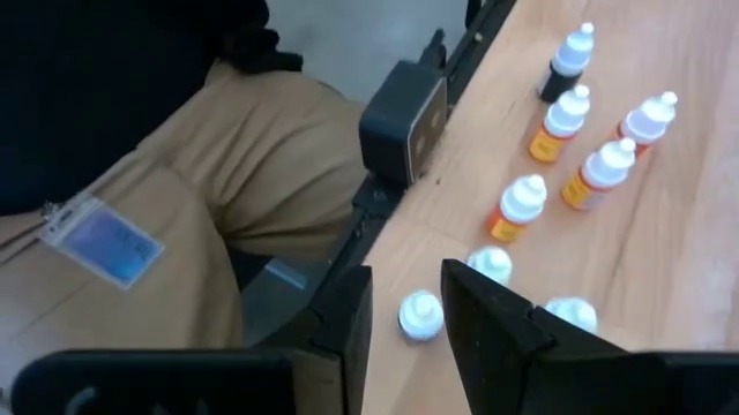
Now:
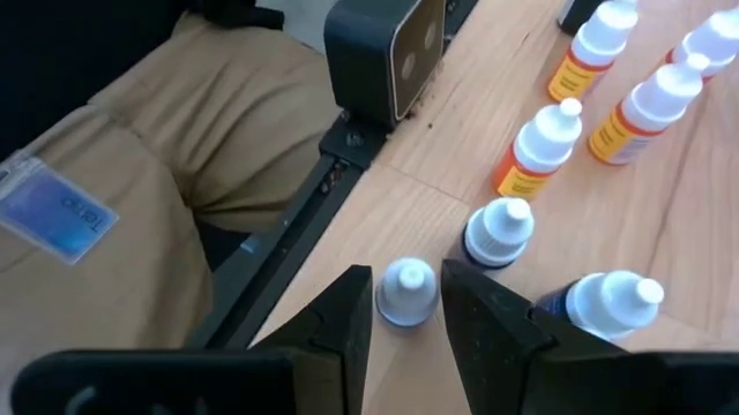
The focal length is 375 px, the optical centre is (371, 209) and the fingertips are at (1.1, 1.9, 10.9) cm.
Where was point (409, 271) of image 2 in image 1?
[423, 299]
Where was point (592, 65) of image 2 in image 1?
[559, 136]
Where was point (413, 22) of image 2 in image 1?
[423, 118]
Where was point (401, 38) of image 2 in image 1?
[414, 132]
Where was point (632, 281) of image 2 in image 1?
[575, 308]
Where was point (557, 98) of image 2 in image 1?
[536, 157]
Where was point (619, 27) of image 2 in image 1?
[576, 112]
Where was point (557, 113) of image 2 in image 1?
[527, 185]
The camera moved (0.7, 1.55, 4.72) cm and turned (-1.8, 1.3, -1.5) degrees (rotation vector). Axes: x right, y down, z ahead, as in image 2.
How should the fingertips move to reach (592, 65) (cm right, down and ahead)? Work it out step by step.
Same point in image 1: (559, 136)
Lens distortion: small
With the camera's turn undone = (559, 136) rotated by (1.8, -1.3, 1.5) degrees = (552, 129)
Parallax in y = 129 − 65 = 64 px
Pixels from centre = 129 − 209 = -80 px
Depth = (focal length × move down − pixels from centre × move ahead) / parallax = (375 × 1.55 − (-80) × 4.72) / 64 = (581.25 − (-377.6)) / 64 = 958.85 / 64 = 15.0 cm
Right of the camera ≈ 9.0 cm
Down from the camera ≈ -5.9 cm
Offset = (right, down, depth) − fingertips = (9.0, -5.9, 15.0) − (1.1, 1.9, 10.9) = (7.9, -7.8, 4.1) cm
Between the fingers? no
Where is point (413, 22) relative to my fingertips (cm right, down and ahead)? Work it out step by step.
Same point in image 1: (423, 118)
Lens distortion: small
With the camera's turn undone = (423, 118) rotated by (1.8, -1.3, 1.5) degrees = (417, 107)
Parallax in y = 107 − 22 = 85 px
Pixels from centre = 107 − 209 = -102 px
Depth = (focal length × move down − pixels from centre × move ahead) / parallax = (375 × 1.55 − (-102) × 4.72) / 85 = (581.25 − (-481.44)) / 85 = 1062.69 / 85 = 12.5 cm
Right of the camera = (x − centre x) × depth / focal length = (413 − 371) × 12.5 / 375 = 1.4 cm
Down from the camera = (y − centre y) × depth / focal length = (22 − 209) × 12.5 / 375 = -6.2 cm
Offset = (right, down, depth) − fingertips = (1.4, -6.2, 12.5) − (1.1, 1.9, 10.9) = (0.3, -8.1, 1.6) cm
Between the fingers? no
